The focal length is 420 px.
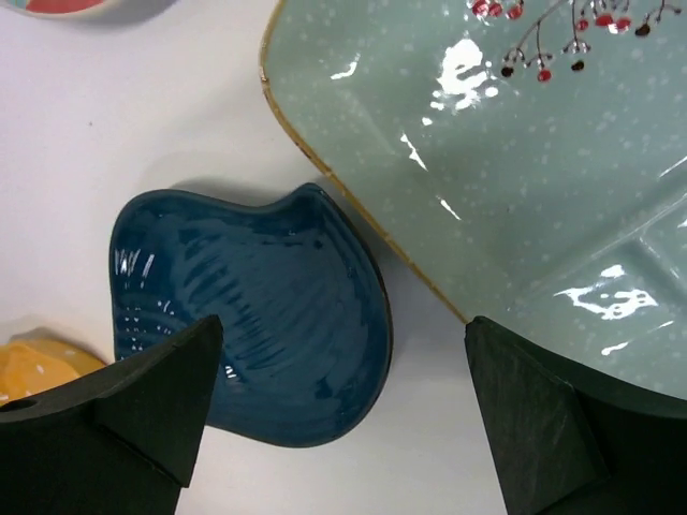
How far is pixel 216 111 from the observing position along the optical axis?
205 mm

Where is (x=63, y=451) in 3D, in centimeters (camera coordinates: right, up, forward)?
(-4.5, -2.9, 6.5)

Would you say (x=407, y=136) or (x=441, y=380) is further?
(x=441, y=380)

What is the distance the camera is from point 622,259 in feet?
0.522

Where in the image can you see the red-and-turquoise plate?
[75,3]

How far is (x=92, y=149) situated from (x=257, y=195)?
11.0 centimetres

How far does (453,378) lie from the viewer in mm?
217

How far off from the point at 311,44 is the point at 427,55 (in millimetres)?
44

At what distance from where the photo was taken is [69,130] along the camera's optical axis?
244mm

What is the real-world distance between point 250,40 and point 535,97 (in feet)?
0.401

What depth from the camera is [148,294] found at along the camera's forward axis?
0.239 meters

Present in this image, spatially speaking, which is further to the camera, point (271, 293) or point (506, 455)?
point (271, 293)

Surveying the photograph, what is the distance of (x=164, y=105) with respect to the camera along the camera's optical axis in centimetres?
21.4

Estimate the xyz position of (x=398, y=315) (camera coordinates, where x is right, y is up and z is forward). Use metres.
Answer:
(0.024, -0.027, 0.214)

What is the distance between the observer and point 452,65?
15.6 centimetres

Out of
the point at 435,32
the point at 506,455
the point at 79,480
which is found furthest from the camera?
the point at 435,32

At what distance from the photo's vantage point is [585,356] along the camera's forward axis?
0.587 ft

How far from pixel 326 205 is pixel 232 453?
0.761 feet

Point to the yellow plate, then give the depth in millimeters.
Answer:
[27,370], 357 millimeters
